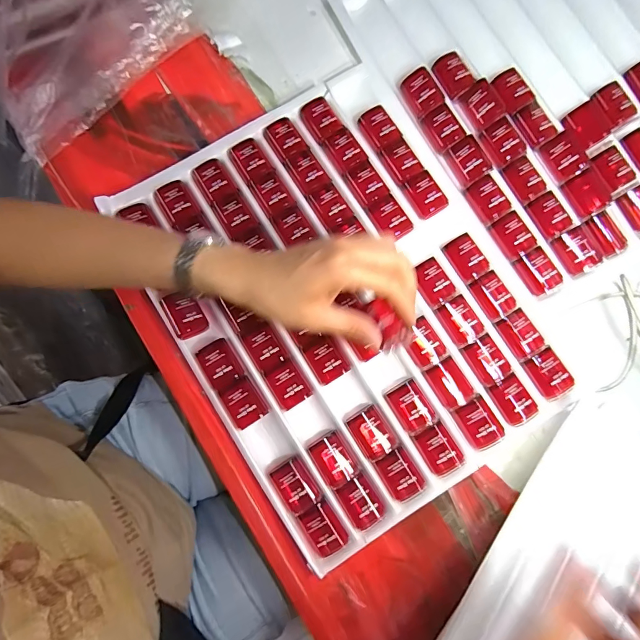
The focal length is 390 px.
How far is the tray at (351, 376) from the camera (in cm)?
36.6
